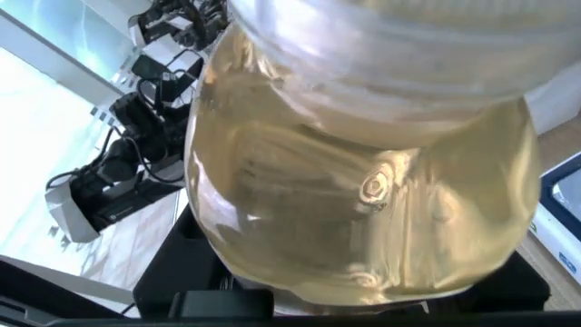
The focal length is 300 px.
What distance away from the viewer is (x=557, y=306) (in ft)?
0.868

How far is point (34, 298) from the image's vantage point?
0.475 metres

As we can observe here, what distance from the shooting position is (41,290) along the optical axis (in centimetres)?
48.8

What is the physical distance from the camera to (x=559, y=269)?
27.5 centimetres

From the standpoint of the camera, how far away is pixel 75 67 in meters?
2.278

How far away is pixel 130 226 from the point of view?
2800 mm

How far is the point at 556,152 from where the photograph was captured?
0.329 metres

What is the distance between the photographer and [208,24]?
1.509 meters

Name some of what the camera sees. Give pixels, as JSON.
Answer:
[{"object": "bottle", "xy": [364, 163]}]
